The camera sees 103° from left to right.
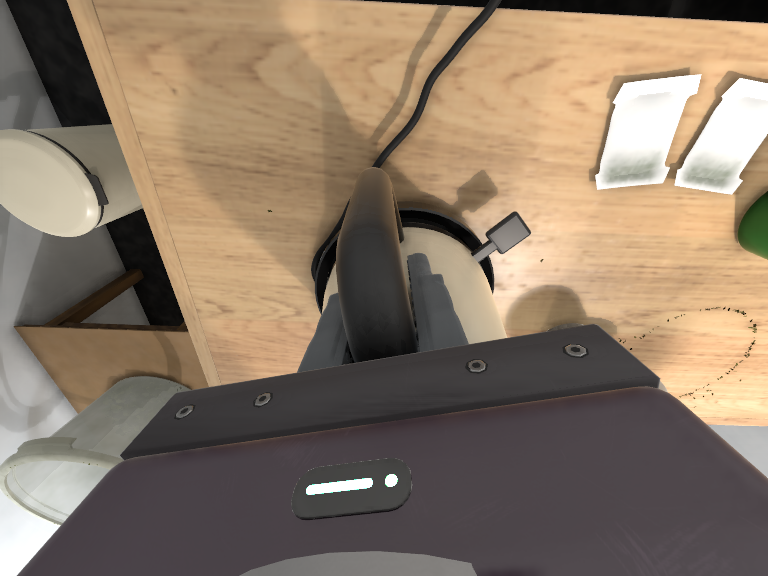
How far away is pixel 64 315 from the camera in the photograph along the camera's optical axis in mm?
965

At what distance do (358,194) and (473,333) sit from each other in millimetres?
93

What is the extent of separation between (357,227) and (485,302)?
0.416 feet

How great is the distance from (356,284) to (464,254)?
0.169 meters

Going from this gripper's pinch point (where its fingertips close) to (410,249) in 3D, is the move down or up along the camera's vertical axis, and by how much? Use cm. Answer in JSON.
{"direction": "up", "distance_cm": 2.2}

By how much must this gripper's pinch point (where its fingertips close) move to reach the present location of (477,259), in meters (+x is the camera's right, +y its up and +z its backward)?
(0.077, 0.018, -0.077)

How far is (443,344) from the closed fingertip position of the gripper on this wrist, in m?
0.097

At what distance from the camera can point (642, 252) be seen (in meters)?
0.307

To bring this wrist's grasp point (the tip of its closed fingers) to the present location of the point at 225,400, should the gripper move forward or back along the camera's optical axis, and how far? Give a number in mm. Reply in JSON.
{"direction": "back", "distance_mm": 110}

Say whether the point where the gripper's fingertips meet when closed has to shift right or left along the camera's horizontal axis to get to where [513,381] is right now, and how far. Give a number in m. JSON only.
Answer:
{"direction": "right", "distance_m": 0.022}

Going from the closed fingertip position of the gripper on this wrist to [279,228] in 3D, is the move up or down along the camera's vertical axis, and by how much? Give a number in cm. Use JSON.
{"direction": "up", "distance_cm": 5.2}

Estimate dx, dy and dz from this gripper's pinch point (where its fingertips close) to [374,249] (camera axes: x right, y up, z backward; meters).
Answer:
(-0.007, 0.006, 0.087)

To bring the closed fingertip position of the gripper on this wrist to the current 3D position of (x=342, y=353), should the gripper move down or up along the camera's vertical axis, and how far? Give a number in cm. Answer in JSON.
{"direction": "down", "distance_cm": 2.9}

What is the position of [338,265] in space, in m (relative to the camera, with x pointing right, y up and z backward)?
(-0.016, 0.008, -0.104)

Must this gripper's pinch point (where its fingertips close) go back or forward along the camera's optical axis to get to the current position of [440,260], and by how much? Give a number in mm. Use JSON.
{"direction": "forward", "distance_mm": 31}

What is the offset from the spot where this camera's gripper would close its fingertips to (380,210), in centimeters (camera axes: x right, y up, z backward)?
(-0.5, 2.4, 6.6)

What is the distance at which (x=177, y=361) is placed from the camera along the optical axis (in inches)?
36.77

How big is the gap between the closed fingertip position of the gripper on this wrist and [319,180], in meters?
0.139

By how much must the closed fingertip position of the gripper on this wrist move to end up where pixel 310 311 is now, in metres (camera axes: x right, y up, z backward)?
(-0.088, -0.033, -0.161)

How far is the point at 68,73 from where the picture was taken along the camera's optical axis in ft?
2.972
